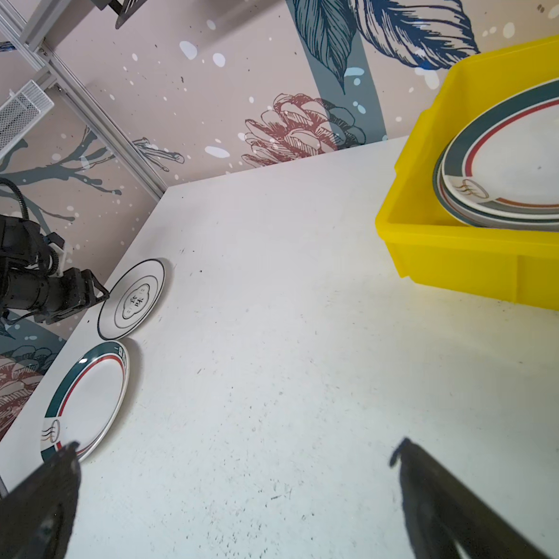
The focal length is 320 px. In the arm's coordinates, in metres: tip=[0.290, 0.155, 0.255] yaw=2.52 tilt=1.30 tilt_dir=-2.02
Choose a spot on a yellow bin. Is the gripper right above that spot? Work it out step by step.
Yellow bin: pixel (533, 278)
Going straight down, the gripper lands at: (406, 556)
Error right in the image ≈ 0.158 m
Error up in the image ≈ 0.145 m
Image right, in the arm's axes = (cos(yaw), sin(yaw)) = (cos(2.52), sin(2.52)) = (-0.813, 0.582)
Image up, in the arm's axes = (-sin(yaw), cos(yaw)) = (-0.582, -0.813)
Move = error right · image right + error up · image up = 0.158 · (-0.813, 0.582) + 0.145 · (-0.582, -0.813) = (-0.213, -0.026) m
New position = tip + move = (0.290, 0.155) + (-0.213, -0.026) = (0.077, 0.129) m
Distance to move = √((-0.213)² + (-0.026)²) = 0.215 m
Lined up (within 0.02 m)? 0.215 ≥ 0.02, so no
